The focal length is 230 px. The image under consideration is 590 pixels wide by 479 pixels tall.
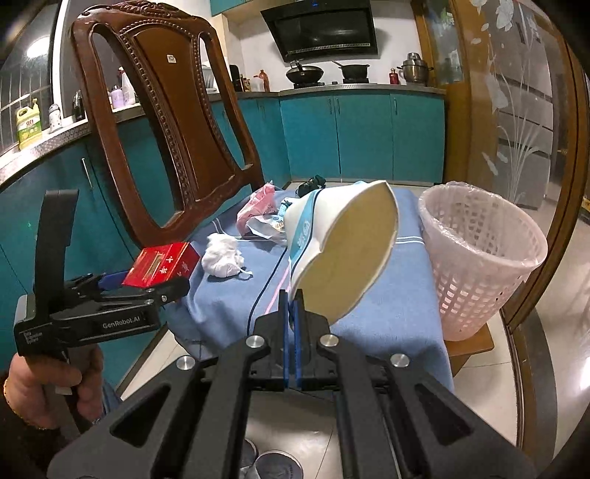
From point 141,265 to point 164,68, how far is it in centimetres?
39.0

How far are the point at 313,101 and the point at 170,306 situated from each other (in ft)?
5.475

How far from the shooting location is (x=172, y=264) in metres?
0.188

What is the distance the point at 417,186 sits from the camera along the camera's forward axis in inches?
62.23

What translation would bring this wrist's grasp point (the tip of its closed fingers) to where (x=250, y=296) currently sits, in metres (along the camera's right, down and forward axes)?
(-0.060, 0.044, 0.179)

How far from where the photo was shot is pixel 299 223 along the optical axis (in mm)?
137

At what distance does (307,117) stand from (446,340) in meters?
1.675

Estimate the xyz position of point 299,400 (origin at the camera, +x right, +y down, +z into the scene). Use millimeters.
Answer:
(19, 443, 510)

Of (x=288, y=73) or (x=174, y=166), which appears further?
(x=288, y=73)

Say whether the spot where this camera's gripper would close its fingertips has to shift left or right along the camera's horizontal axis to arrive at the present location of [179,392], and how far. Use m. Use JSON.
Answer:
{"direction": "left", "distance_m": 0.036}

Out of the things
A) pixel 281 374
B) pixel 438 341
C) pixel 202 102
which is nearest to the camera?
pixel 281 374

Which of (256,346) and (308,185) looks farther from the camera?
(308,185)

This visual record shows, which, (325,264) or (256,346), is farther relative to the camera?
(325,264)

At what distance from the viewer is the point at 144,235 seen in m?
0.290

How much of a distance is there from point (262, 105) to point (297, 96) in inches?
13.54

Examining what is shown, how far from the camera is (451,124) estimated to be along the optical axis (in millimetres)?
1159

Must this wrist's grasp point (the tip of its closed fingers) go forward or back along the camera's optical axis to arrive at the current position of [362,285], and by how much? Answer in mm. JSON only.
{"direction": "forward", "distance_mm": 22}

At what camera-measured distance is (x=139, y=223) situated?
0.927 feet

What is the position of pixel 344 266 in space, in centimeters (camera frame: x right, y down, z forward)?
(3.5, 1.8, 14.6)

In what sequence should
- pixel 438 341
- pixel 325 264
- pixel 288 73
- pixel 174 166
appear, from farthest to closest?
pixel 288 73
pixel 174 166
pixel 438 341
pixel 325 264

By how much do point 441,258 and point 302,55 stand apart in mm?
2168

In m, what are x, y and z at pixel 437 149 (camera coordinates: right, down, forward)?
(1.101, -0.678, 1.362)

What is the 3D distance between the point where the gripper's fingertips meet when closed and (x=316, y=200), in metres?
0.060

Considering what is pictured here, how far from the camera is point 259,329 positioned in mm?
91

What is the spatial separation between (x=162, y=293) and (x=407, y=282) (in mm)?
287

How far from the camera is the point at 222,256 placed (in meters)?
0.351

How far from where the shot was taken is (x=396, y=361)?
0.216ft
